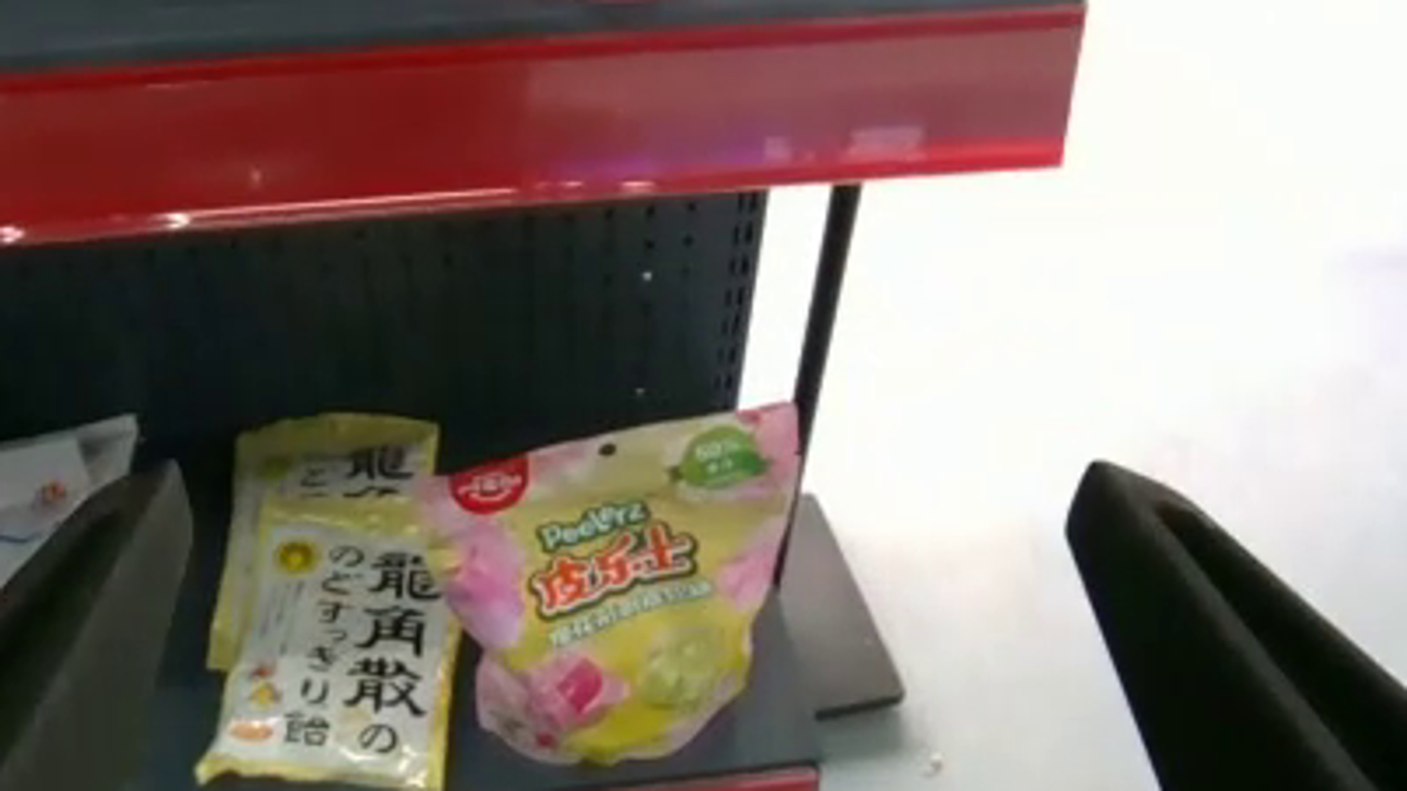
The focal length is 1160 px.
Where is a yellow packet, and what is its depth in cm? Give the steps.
Pixel: (341, 680)
Edge pixels: (247, 634), (452, 657)
Span in the image = √((452 − 247)² + (657 − 634)²) = 206 px
Actual span ≈ 11.7 cm
Depth = focal length × actual span ÷ span in the image = 1160 × 11.7 ÷ 206 = 65.9 cm
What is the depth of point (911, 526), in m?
1.384
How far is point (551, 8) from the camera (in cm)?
28.4
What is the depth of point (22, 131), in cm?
27.4
